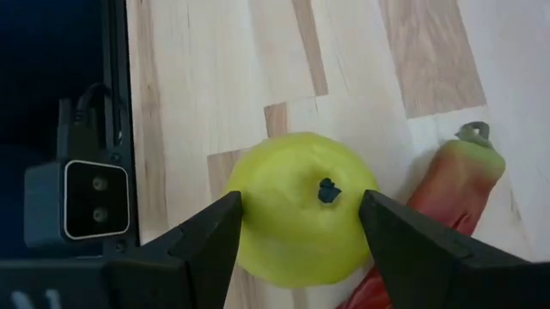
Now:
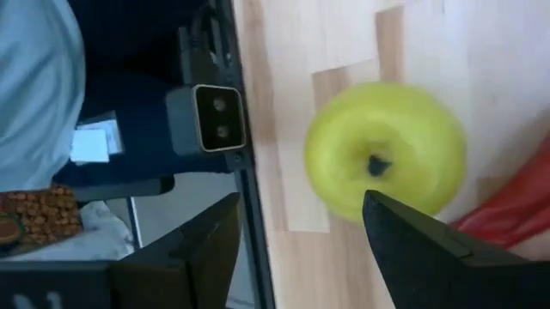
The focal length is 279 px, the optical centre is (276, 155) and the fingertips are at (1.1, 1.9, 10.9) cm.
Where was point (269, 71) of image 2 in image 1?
[163, 151]
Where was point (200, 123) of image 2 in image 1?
[67, 204]
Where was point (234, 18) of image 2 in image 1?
[130, 99]
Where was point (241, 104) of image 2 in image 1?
[129, 184]
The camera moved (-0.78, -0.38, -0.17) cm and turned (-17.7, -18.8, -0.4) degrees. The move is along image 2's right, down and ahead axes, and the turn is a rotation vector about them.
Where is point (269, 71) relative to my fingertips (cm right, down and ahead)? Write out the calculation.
Same point in image 1: (163, 151)
Lens distortion: small
With the camera's turn undone = (163, 151) rotated by (17.7, 18.8, 0.4) degrees = (258, 64)
Disparity in x = 258 − 269 = -11 px
Pixels from centre = 258 − 276 = -18 px
Depth = (focal length × move right − pixels from centre × move ahead) ÷ disparity = (279 × (-0.78) − (-18) × (-0.17)) ÷ (-11) = (-217.62 − 3.06) ÷ (-11) = -220.68 ÷ (-11) = 20.1 cm
Right of the camera = (x − centre x) × depth ÷ focal length = (269 − 276) × 20.1 ÷ 279 = -0.5 cm
Down from the camera = (y − centre y) × depth ÷ focal length = (71 − 155) × 20.1 ÷ 279 = -6.1 cm
From the fingertips = (right, down, depth) − fingertips = (-0.5, -6.1, 20.1) − (1.1, 1.9, 10.9) = (-1.6, -8.0, 9.2) cm
Between the fingers? no
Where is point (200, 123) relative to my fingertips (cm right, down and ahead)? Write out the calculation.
Same point in image 1: (67, 204)
Lens distortion: small, but the point shifts too little to triangulate reliably
Estimated depth ≈ 16.9 cm
Right of the camera = (x − centre x) × depth ÷ focal length = (200 − 276) × 16.9 ÷ 279 = -4.6 cm
Down from the camera = (y − centre y) × depth ÷ focal length = (123 − 155) × 16.9 ÷ 279 = -1.9 cm
From the fingertips = (right, down, depth) − fingertips = (-4.6, -1.9, 16.9) − (1.1, 1.9, 10.9) = (-5.7, -3.8, 6.0) cm
Between the fingers? no
